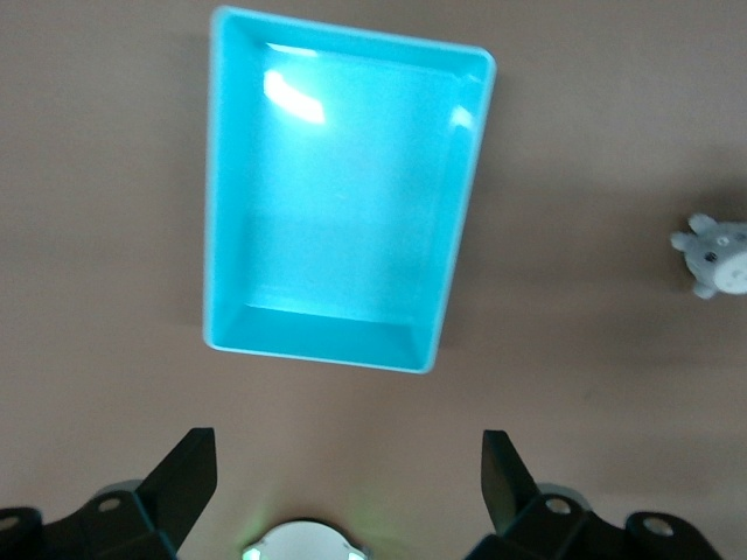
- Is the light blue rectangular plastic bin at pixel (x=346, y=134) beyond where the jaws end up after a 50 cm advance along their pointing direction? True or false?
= false
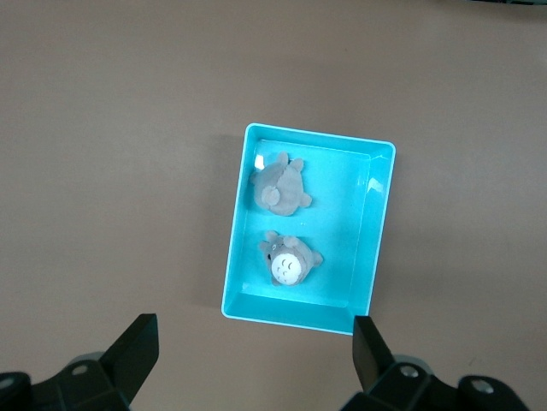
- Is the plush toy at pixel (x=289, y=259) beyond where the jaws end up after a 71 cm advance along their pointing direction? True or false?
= false
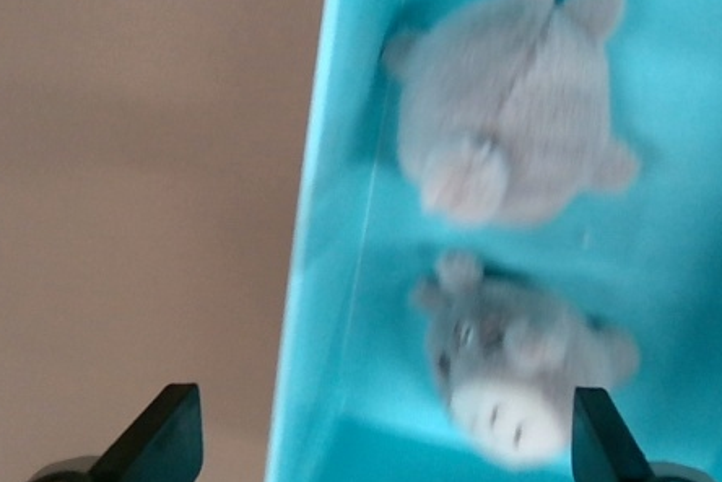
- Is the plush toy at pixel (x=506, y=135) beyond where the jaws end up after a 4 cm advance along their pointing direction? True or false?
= true
